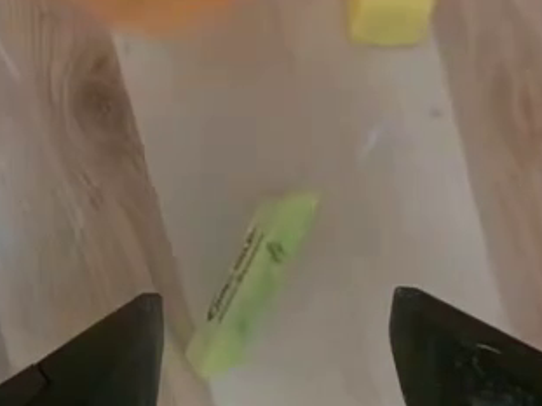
Input: How far apart, point to point, are the surface at (x=281, y=274) and the surface at (x=155, y=199)? Round it. Reply in plain English.
Output: About 0.04 m, straight-line.
Input: Can you tell me whether the surface at (x=20, y=263) or the surface at (x=457, y=297) is closer to the camera? Reply in plain English.
Output: The surface at (x=20, y=263) is the nearer one.
Input: What's the length of the vector from the surface at (x=366, y=229) to the surface at (x=20, y=263)? Round it. Reply in plain English.
Output: My estimate is 0.09 m.
Input: What depth would a depth sensor at the camera report for the surface at (x=155, y=199)? Round it. Reply in plain English.
Output: I'd estimate 0.14 m.
Input: Which one is closer to the lens, the surface at (x=216, y=279) or the surface at (x=509, y=279), in this image? Reply in plain English.
Output: The surface at (x=216, y=279), I think.
Input: i need the depth for the surface at (x=281, y=274)
Round it. Reply in plain English.
Output: Estimated at 0.15 m.
